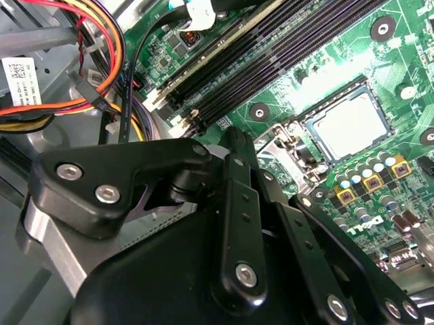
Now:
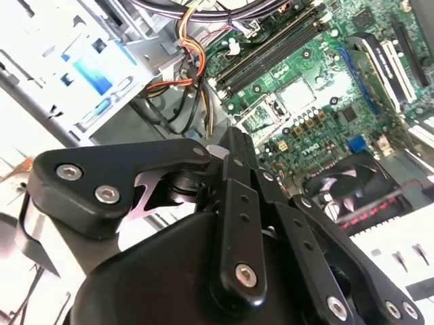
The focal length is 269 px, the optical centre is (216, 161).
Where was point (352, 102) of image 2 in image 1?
out of view
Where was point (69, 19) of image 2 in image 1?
out of view
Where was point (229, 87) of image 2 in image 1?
[195, 111]
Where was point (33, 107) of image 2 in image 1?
out of view
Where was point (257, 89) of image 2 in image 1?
[259, 112]
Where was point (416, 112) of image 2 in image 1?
out of view
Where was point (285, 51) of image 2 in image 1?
[329, 22]
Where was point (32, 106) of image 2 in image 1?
out of view
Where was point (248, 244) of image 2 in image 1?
on the gripper
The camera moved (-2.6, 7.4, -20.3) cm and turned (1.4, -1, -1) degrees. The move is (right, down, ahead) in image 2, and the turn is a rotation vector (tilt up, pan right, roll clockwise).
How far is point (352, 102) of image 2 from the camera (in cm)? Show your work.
Match in image 1: out of view, so can't triangulate
Depth ≈ 36.2 cm
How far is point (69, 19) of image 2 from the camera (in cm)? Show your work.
Match in image 1: out of view, so can't triangulate
Depth ≈ 20.5 cm
